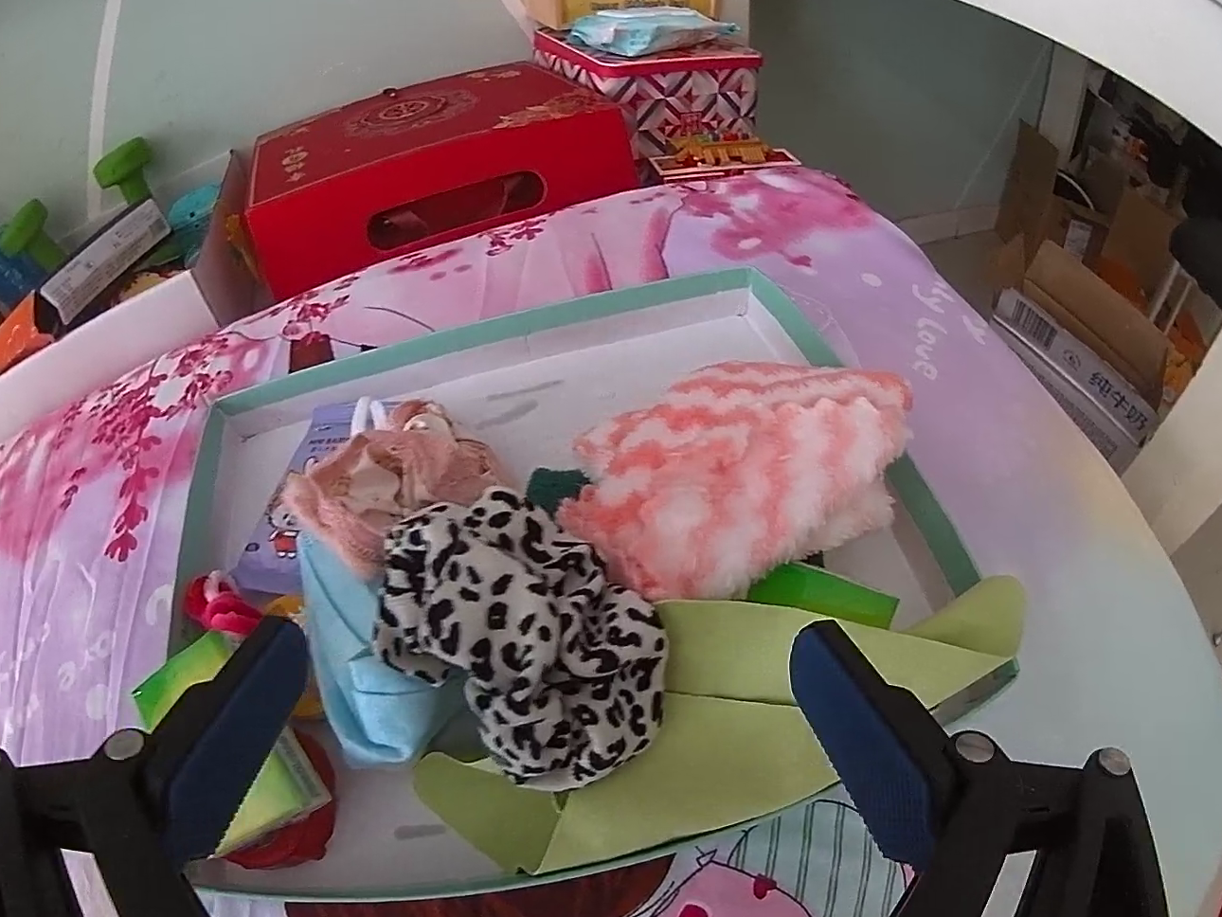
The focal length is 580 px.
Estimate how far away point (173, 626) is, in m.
0.191
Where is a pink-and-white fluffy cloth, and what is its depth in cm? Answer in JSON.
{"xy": [757, 468], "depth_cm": 15.2}
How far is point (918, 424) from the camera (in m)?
0.241
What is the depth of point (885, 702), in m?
0.073
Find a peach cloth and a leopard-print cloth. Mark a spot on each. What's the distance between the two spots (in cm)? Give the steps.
Peach cloth: pixel (399, 468), depth ≈ 19.6 cm
Leopard-print cloth: pixel (488, 592), depth ≈ 12.4 cm
Gap in the image plane ≈ 4.5 cm
Depth gap = 19.6 − 12.4 = 7.2 cm
Distance = √(gap in the image plane² + depth gap²) = √(4.5² + 7.2²) = 8.5 cm
